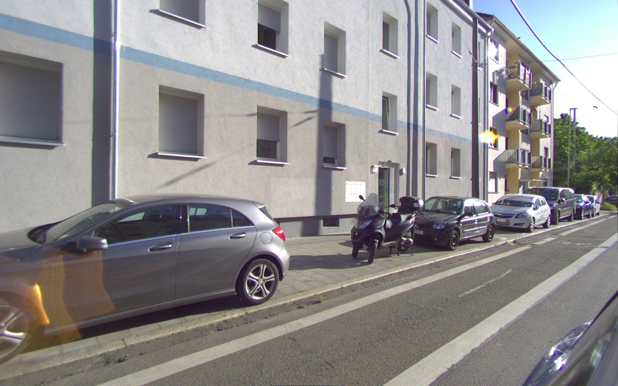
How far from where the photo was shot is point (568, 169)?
34.4m

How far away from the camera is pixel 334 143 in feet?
36.5

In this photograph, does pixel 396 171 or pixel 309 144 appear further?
pixel 396 171

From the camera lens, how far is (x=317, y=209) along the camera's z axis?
10.1 metres

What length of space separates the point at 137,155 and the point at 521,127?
84.9ft

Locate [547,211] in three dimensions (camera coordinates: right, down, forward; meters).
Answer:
(10.47, 0.92, 13.78)

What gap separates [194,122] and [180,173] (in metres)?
1.36

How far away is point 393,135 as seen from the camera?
506 inches

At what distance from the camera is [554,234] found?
1268 centimetres

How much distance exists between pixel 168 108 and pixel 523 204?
13.7 meters

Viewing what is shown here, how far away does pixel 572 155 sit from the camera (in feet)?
110

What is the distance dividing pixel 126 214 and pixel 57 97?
4343mm

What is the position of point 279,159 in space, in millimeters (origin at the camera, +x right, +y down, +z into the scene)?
(-771, -888, 9684)

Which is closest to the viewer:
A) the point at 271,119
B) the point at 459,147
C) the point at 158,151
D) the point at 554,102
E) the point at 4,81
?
the point at 4,81

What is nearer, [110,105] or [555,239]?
[110,105]

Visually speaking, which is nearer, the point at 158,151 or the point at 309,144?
the point at 158,151

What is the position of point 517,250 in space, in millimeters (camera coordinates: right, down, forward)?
(6011, 1651, 9021)

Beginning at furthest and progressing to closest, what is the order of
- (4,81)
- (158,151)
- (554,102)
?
(554,102), (158,151), (4,81)

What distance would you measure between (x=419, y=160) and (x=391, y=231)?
762cm

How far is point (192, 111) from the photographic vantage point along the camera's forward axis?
311 inches

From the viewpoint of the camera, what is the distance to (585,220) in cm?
1818

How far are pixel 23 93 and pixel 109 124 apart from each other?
1.42 metres

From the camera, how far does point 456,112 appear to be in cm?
1699
